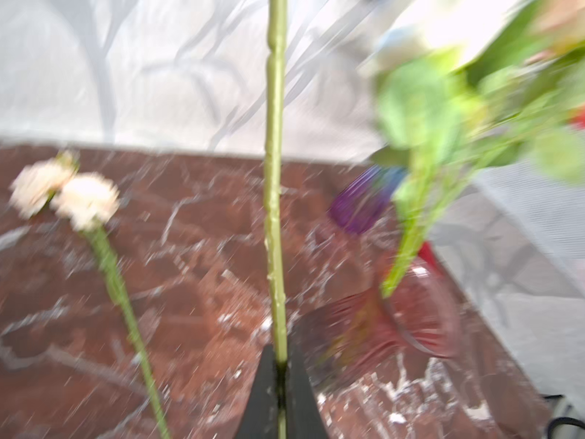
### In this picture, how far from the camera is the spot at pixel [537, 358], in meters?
0.617 m

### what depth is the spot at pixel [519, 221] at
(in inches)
23.2 in

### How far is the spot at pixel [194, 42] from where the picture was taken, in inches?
16.6 in

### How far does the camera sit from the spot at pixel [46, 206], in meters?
0.344 m

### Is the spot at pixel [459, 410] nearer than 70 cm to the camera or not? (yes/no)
yes

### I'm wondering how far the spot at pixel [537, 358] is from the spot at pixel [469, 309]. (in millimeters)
182 mm

